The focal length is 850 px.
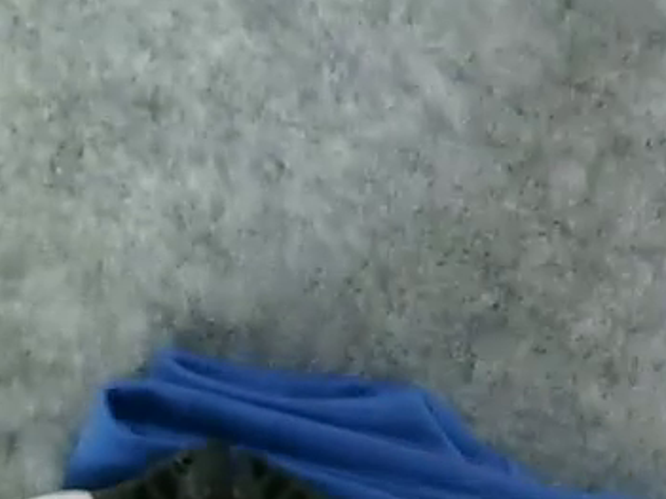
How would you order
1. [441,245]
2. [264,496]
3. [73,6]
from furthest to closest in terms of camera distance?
[441,245], [73,6], [264,496]

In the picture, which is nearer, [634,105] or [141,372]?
[141,372]

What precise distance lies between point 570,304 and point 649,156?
0.032 meters

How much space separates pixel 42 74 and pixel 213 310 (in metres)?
0.047

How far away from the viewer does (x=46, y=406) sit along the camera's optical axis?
0.138 meters

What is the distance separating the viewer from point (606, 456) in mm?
172

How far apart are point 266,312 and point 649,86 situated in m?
0.086

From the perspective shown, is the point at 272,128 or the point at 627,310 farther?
the point at 627,310

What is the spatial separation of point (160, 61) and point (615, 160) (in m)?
0.088

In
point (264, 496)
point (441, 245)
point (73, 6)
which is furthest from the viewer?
point (441, 245)

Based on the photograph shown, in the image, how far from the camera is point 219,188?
145 mm

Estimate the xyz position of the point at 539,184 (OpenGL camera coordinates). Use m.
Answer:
(0.039, 0.012, -0.164)

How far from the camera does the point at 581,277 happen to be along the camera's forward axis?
168mm

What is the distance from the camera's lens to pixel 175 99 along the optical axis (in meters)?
0.143

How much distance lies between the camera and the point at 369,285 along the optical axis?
0.155 meters

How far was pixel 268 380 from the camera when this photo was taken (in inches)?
5.46

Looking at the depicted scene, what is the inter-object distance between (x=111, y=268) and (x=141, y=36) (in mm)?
38

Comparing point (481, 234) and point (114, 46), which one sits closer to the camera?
point (114, 46)

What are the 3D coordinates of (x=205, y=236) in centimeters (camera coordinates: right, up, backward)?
(-2.2, 0.2, -14.5)

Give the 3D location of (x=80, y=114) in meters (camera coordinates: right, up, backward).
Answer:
(-0.040, 0.022, -0.138)

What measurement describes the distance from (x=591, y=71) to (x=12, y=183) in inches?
4.17

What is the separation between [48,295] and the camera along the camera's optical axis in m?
0.137

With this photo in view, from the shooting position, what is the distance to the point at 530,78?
6.41 inches
